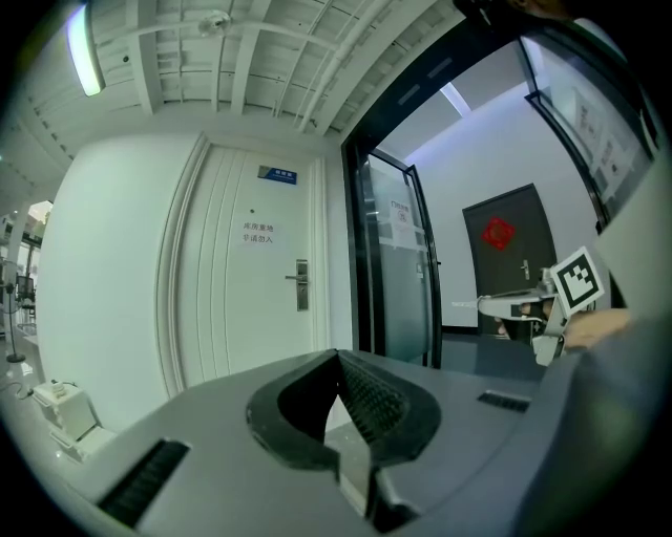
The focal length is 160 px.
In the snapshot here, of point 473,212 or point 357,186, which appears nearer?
point 357,186

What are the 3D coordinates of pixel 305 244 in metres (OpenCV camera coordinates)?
(-0.233, -0.173, 1.100)

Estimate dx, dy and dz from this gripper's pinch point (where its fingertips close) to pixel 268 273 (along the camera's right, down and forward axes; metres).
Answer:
(-0.440, -0.028, 0.825)

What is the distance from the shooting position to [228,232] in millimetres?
848

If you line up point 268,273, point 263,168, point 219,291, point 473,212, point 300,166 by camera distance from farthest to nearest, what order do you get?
point 473,212 → point 300,166 → point 263,168 → point 268,273 → point 219,291

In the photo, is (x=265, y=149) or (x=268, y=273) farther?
(x=265, y=149)

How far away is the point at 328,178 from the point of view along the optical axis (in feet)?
4.266

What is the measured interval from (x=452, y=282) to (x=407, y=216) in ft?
9.339

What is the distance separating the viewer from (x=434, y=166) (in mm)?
3482

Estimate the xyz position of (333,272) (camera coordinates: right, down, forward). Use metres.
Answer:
(-0.032, 0.022, 1.137)

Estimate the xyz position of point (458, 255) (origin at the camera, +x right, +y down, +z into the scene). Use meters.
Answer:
(2.820, -0.324, 3.181)

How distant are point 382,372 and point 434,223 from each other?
4508mm

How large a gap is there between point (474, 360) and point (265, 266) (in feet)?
14.007

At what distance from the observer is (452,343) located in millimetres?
3054

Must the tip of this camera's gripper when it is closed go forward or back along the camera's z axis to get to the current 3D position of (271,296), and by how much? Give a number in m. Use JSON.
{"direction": "forward", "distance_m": 0.809}

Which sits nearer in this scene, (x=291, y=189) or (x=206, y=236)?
(x=206, y=236)

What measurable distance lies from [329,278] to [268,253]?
17.49 inches

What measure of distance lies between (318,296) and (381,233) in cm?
68.9

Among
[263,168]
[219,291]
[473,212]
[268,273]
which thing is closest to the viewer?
[219,291]

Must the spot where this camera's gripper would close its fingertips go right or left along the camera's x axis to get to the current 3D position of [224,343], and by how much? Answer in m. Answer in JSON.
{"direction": "left", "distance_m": 0.642}

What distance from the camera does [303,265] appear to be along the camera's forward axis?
1060 millimetres

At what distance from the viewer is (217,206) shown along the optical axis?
2.732 feet

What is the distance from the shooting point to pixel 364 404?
7.0 cm

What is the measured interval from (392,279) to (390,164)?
53.40 inches

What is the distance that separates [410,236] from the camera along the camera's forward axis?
55.69 inches

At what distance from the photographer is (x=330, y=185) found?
4.244 feet

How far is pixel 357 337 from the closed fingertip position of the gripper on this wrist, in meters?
1.051
